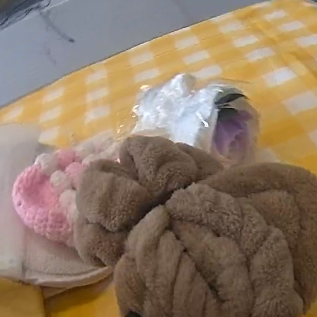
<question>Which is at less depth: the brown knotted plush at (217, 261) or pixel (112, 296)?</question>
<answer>brown knotted plush at (217, 261)</answer>
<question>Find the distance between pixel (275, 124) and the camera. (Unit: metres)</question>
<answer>0.327</answer>
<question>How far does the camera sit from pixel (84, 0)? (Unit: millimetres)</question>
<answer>1514</answer>
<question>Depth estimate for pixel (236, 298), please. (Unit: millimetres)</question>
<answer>117</answer>
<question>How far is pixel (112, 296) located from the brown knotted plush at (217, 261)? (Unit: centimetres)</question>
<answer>14.8</answer>
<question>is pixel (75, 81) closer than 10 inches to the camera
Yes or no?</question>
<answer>no</answer>
